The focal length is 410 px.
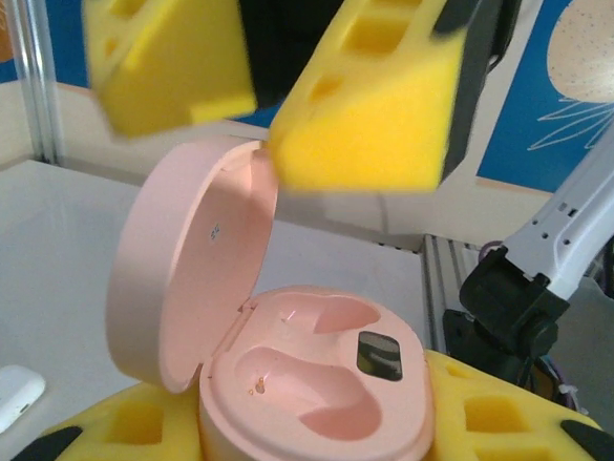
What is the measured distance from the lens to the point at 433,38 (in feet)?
0.232

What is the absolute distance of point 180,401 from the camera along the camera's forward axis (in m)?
0.069

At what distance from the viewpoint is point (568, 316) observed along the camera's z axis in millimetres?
589

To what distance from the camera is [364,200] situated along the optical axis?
731mm

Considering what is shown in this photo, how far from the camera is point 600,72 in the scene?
1.862ft

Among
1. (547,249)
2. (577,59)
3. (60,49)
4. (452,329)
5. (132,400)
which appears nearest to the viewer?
(132,400)

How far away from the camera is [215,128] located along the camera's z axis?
72.2 cm

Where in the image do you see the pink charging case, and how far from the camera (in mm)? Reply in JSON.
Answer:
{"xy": [315, 388], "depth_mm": 70}

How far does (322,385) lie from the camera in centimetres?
7.0

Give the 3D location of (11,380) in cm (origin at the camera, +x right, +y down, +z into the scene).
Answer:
(-24.9, 12.6, 34.9)

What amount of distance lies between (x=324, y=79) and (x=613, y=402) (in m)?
0.571

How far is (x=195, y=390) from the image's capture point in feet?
0.234

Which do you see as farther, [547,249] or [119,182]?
[119,182]

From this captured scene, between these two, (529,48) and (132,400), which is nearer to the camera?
(132,400)

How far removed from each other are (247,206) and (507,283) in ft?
1.163

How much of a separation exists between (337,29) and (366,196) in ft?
2.155

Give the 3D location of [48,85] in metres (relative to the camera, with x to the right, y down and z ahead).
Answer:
(-0.461, -0.259, 0.734)

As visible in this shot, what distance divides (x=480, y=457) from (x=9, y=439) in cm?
39.9
